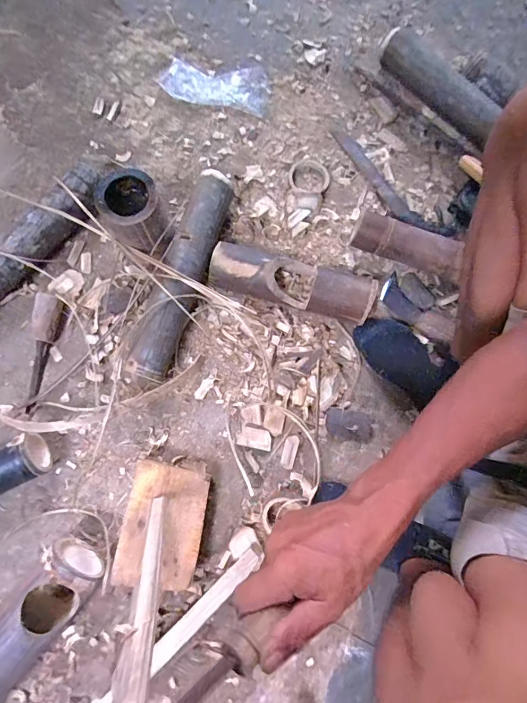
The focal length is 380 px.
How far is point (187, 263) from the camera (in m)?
0.62
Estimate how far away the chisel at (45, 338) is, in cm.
64.1
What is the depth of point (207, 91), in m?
0.78
